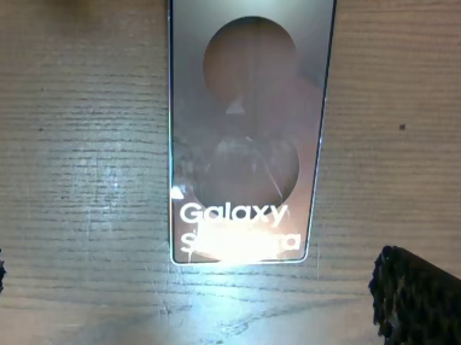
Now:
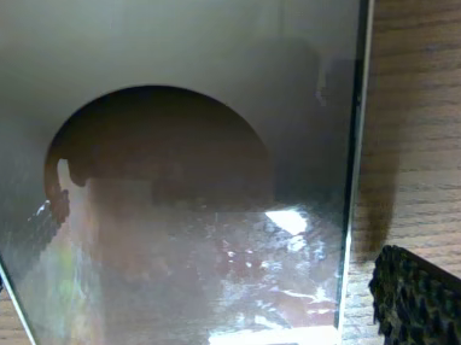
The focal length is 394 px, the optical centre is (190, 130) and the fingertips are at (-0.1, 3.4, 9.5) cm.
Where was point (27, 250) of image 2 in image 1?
[184, 87]
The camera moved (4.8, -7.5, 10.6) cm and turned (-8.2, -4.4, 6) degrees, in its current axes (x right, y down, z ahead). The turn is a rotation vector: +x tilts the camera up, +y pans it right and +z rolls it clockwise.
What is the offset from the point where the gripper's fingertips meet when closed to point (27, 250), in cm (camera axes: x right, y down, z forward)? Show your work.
In image 1: (184, 87)
Lens distortion: small
With the camera's turn undone = (184, 87) rotated by (8.2, 4.4, -6) degrees = (207, 28)
Shift in y = 28 - 250 = -222 px
Pixels from centre = 28 - 130 = -102 px
Depth = (focal length * move down - pixels from centre * move ahead) / shift = (394 * (-7.5) - (-102) * 10.6) / (-222) = (-2955 - (-1081.2)) / (-222) = -1873.8 / (-222) = 8.4 cm
Right of the camera = (x - centre x) * depth / focal length = (27 - 190) * 8.4 / 394 = -3.5 cm
Down from the camera = (y - centre y) * depth / focal length = (250 - 130) * 8.4 / 394 = 2.6 cm
Offset = (right, down, depth) - fingertips = (-3.5, 2.6, 8.4) - (-0.1, 3.4, 9.5) = (-3.4, -0.8, -1.1) cm
Between the fingers? maybe
